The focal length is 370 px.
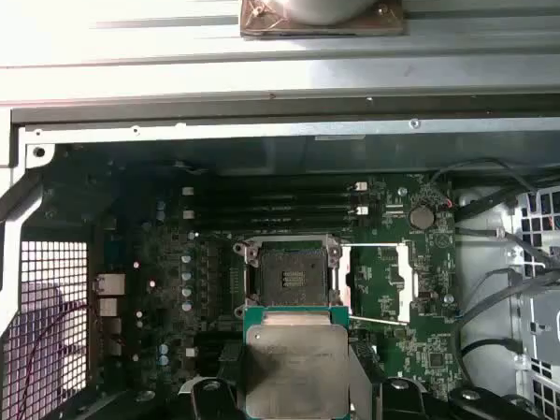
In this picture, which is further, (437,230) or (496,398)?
(437,230)

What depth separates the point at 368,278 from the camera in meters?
0.324

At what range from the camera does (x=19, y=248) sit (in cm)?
19.7

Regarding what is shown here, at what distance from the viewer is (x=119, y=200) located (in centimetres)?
33.0

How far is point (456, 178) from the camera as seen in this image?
343 millimetres

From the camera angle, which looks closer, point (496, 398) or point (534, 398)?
point (496, 398)

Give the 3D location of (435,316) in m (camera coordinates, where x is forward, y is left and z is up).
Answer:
(0.321, -0.134, -0.092)

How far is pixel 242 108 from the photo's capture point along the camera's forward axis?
184 millimetres

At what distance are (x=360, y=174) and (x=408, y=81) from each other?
0.111m

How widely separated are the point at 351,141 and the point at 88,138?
15.1 centimetres

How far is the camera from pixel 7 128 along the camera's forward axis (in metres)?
0.185

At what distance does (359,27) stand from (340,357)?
0.316 meters

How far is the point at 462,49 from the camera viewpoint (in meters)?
0.364

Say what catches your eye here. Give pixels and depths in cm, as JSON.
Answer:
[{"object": "cpu cover", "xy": [407, 282], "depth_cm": 32.3}]

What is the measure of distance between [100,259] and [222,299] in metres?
0.109

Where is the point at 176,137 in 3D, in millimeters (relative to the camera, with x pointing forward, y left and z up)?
(184, 52, 36)

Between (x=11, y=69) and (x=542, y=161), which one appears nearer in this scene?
(x=542, y=161)

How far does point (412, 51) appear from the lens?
365 millimetres
